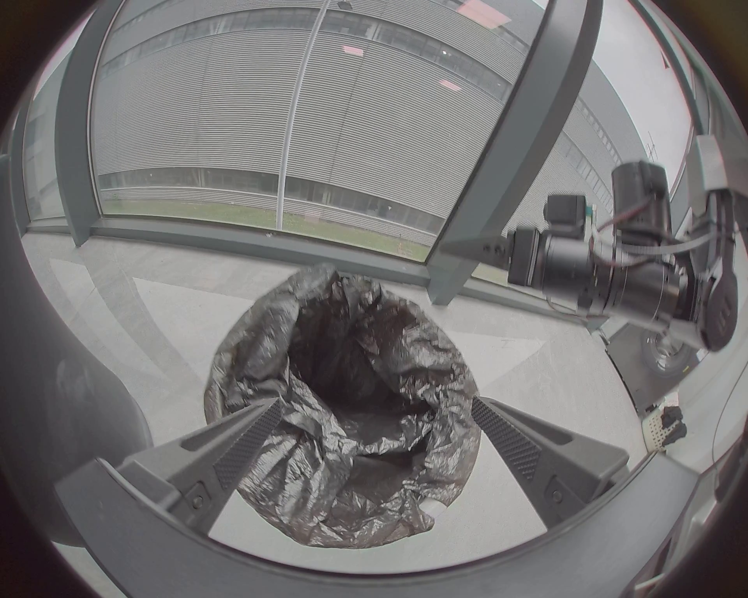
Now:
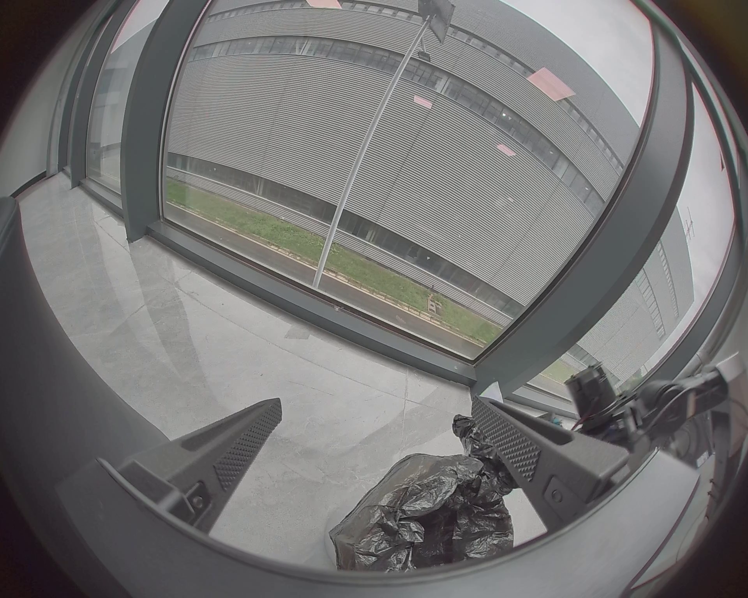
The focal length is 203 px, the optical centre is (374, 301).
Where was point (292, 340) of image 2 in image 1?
[231, 273]
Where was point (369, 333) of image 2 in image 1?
[306, 250]
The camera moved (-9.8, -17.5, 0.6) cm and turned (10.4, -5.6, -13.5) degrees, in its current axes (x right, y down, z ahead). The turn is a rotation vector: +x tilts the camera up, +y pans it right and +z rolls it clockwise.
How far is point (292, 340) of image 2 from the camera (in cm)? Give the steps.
Same point in image 1: (231, 273)
Lens distortion: too large to triangulate
Estimated depth: about 52.0 cm
